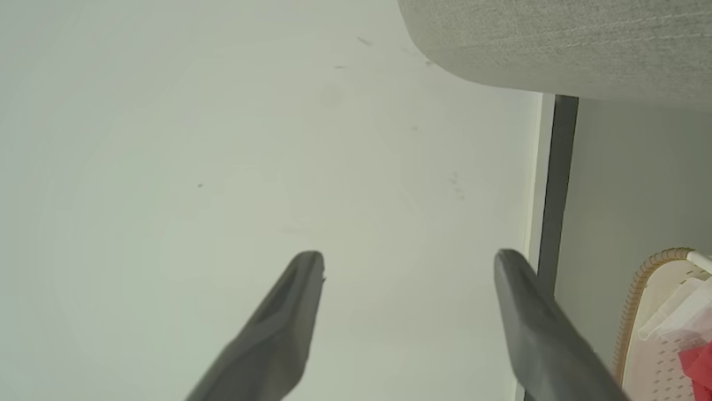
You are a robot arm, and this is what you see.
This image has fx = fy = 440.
Which sits further from the lens, the surface at (x=75, y=138) or the surface at (x=310, y=270)?
[a] the surface at (x=310, y=270) [b] the surface at (x=75, y=138)
Answer: b
Distance of the surface at (x=289, y=283) from the lens?
[a] 0.16 m [b] 0.10 m
Answer: b
does the surface at (x=3, y=152) exceed 0.8 m in distance from the camera
[a] No [b] Yes
Answer: a
Is the surface at (x=158, y=71) more remote from the camera than the surface at (x=521, y=35)?
[a] Yes [b] No
Answer: a
